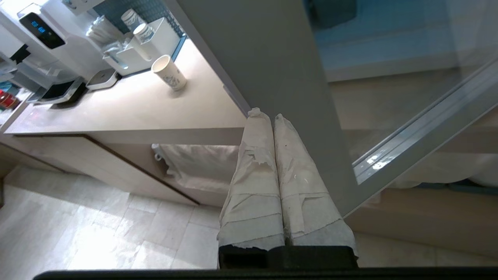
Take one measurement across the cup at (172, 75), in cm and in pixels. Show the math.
True size: about 11.1 cm
Opposite edges: (156, 59), (183, 86)
Size in the image = sqrt((183 - 156)^2 + (86 - 59)^2) = 38 px
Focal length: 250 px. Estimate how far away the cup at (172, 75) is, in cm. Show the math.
Depth = focal length * true size / size in the image = 250 * 11.1 / 38 = 73.0 cm
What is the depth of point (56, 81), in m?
1.26
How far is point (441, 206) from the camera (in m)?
0.76
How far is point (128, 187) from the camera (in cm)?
178.6
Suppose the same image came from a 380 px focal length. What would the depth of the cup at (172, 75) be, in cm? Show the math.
Depth = focal length * true size / size in the image = 380 * 11.1 / 38 = 111.0 cm
